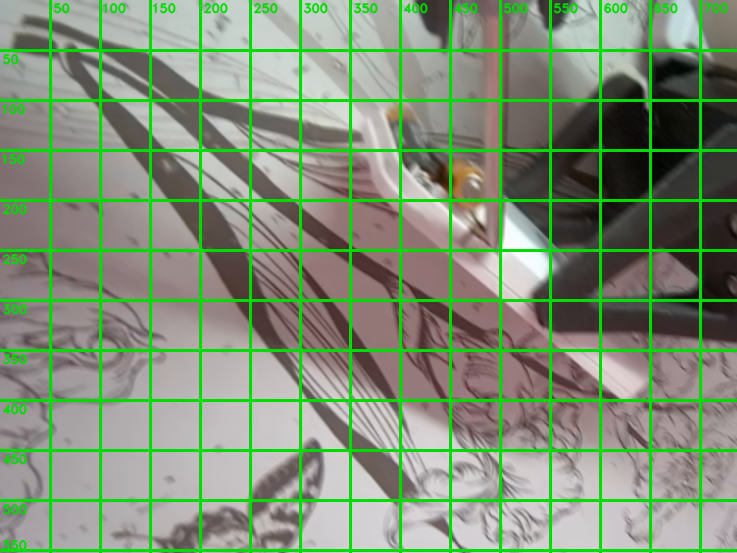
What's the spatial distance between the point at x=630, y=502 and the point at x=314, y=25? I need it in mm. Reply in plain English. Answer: Looks like 274 mm.
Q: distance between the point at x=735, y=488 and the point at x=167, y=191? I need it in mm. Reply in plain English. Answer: The distance is about 367 mm.
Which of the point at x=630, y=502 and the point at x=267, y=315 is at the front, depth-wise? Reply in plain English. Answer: The point at x=267, y=315 sits closer.
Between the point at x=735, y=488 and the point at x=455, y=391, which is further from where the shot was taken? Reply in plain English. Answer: The more distant is the point at x=735, y=488.
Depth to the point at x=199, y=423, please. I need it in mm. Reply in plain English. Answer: Looks like 200 mm.
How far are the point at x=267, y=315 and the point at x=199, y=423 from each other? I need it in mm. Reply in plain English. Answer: They're about 41 mm apart.
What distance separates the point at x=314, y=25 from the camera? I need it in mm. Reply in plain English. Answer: Somewhere near 187 mm.
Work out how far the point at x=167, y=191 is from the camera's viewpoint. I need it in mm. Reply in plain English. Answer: 184 mm from the camera.
